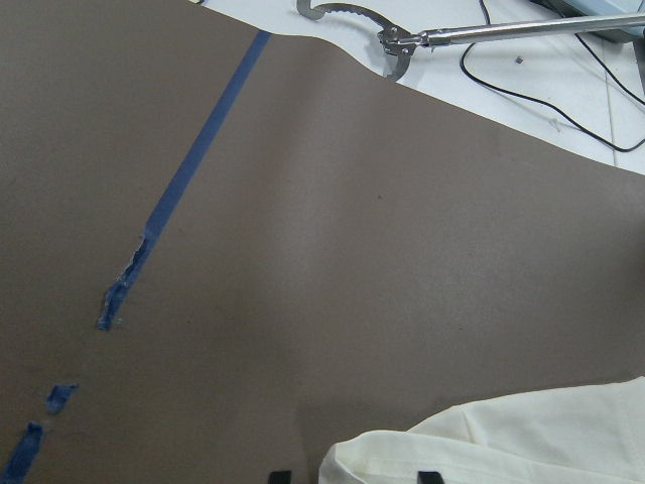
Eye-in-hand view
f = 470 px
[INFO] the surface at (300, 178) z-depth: 12.0 inches.
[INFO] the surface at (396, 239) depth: 11.8 inches.
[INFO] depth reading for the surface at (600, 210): 14.2 inches.
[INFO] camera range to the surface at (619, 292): 12.8 inches.
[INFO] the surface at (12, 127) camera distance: 10.7 inches.
